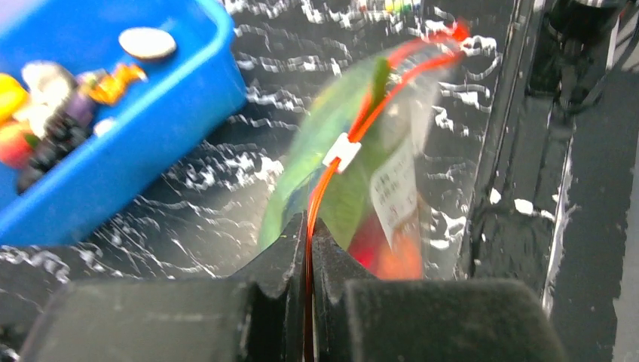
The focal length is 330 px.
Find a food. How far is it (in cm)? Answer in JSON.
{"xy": [147, 43], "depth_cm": 49.2}
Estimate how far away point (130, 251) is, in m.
0.423
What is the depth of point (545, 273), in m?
0.304
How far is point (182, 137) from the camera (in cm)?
42.0
